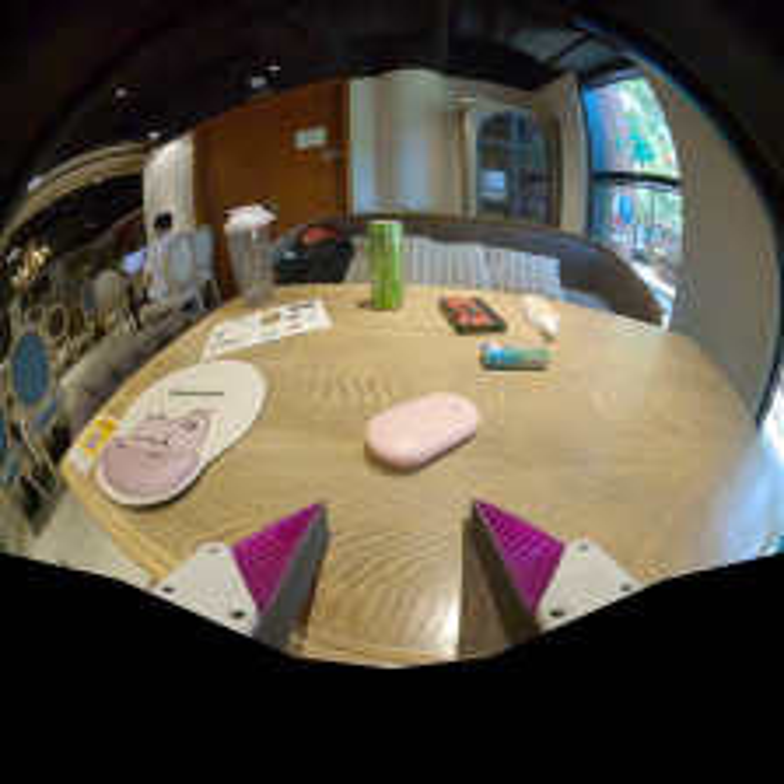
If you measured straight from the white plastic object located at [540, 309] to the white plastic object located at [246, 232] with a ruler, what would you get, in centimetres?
55.7
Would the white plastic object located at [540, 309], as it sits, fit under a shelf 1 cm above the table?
No.
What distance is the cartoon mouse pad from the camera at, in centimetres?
29.5
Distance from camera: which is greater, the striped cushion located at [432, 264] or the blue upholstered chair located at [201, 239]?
blue upholstered chair
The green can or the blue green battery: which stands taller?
green can
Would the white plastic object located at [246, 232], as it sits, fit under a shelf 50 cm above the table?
Yes.
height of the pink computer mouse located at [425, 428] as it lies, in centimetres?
2.1
